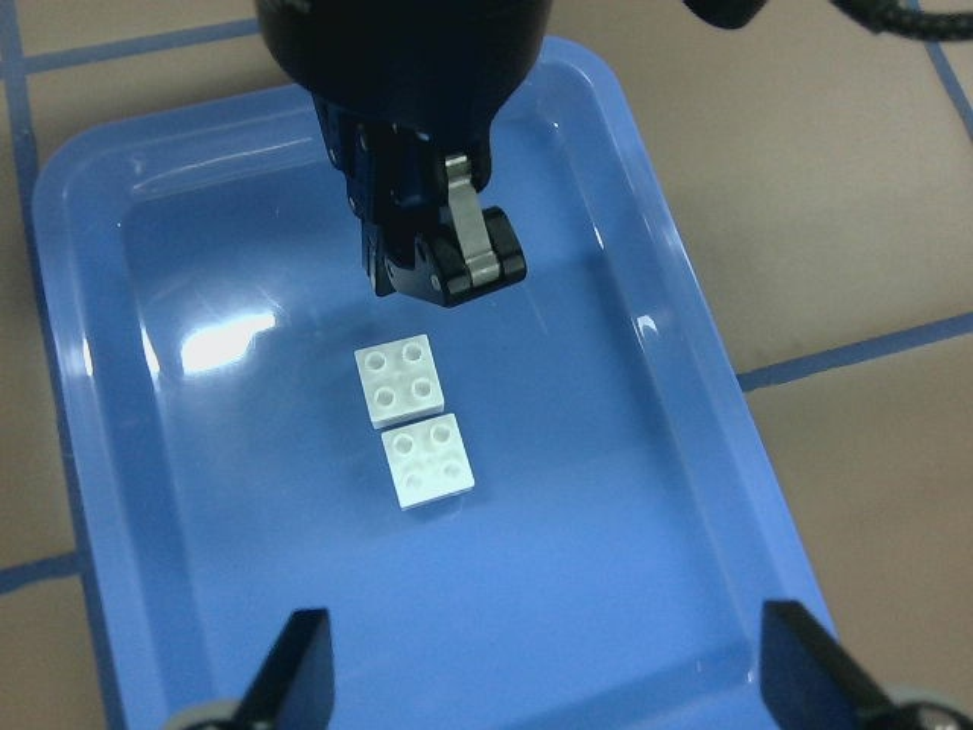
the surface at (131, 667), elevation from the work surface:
3 cm
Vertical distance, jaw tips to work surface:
15 cm
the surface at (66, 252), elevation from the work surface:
3 cm
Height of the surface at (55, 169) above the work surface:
3 cm
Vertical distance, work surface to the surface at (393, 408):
2 cm
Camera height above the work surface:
32 cm
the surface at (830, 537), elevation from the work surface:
0 cm
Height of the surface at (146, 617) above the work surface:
3 cm
